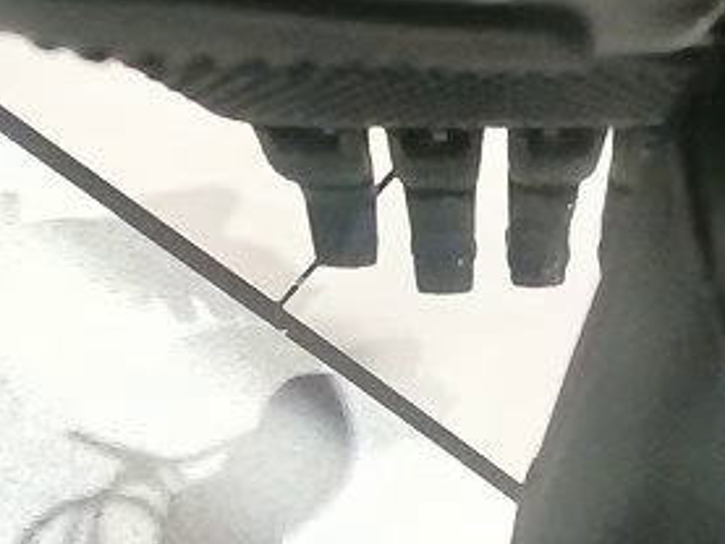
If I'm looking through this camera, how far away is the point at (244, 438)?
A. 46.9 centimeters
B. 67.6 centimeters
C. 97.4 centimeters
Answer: B
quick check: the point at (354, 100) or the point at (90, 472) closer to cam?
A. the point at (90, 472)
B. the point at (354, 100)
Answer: B
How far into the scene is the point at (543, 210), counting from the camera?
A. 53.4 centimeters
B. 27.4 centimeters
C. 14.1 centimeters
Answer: C
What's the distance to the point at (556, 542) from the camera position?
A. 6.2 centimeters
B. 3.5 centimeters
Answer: A
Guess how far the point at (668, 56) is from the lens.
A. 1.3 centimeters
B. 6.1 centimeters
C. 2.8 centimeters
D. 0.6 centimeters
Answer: B
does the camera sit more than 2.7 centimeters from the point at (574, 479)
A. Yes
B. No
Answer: A
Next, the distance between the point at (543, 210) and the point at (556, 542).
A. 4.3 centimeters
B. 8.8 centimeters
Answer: B
